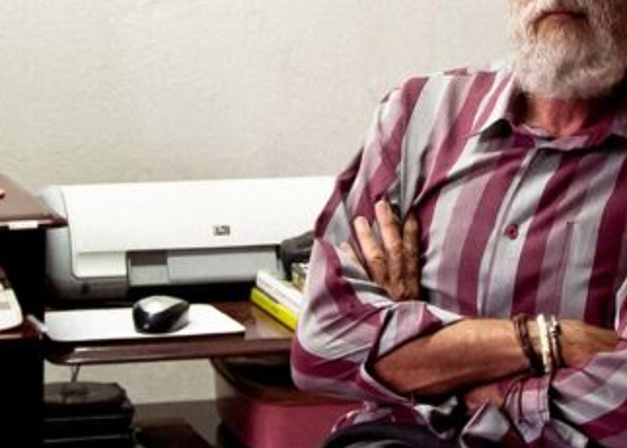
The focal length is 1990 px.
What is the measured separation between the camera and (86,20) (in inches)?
127

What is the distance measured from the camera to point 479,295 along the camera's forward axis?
7.89ft

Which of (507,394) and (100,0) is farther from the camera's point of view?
(100,0)

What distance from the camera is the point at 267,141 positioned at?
3360mm

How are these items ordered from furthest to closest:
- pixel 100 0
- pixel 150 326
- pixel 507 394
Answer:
pixel 100 0
pixel 150 326
pixel 507 394

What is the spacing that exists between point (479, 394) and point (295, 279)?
0.64m

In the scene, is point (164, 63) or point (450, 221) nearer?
point (450, 221)

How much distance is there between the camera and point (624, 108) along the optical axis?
2380mm

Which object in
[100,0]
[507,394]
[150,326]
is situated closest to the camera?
[507,394]

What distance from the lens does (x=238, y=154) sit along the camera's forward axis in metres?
3.35

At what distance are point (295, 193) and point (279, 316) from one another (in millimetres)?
309

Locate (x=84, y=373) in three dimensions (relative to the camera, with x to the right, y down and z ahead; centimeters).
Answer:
(-39, 25, 340)

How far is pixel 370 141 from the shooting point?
8.27ft

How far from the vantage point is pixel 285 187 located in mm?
3074

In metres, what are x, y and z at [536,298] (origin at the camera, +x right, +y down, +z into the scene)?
(0.26, 0.09, 2.37)

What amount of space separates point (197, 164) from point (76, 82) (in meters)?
0.25

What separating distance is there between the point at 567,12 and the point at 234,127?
1.06m

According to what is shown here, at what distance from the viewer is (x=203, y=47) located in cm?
330

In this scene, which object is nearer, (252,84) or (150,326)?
(150,326)

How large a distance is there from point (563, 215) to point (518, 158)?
10cm

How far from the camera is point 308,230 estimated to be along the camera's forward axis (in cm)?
301

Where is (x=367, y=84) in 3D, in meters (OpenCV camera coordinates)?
(0.09, -0.24, 3.40)

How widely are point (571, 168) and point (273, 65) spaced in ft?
3.42
